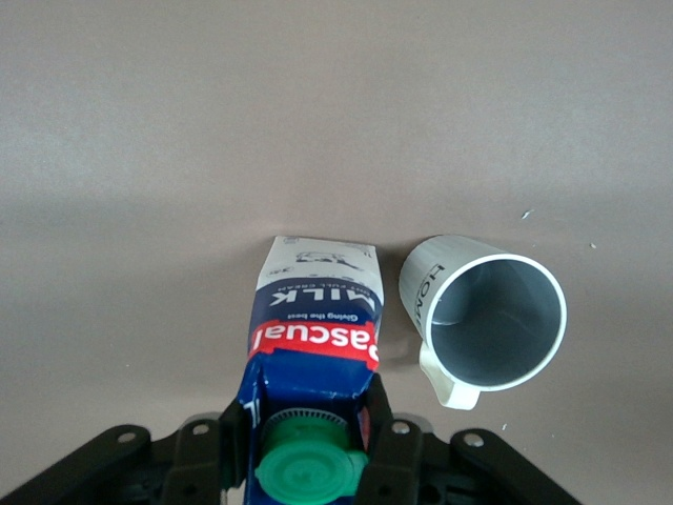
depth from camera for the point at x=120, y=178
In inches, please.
~11.7 in
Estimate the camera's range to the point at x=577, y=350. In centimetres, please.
~34.3 cm
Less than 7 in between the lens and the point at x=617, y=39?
No
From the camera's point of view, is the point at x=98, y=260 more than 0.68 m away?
No
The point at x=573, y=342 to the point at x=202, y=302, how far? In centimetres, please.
~30.8 cm
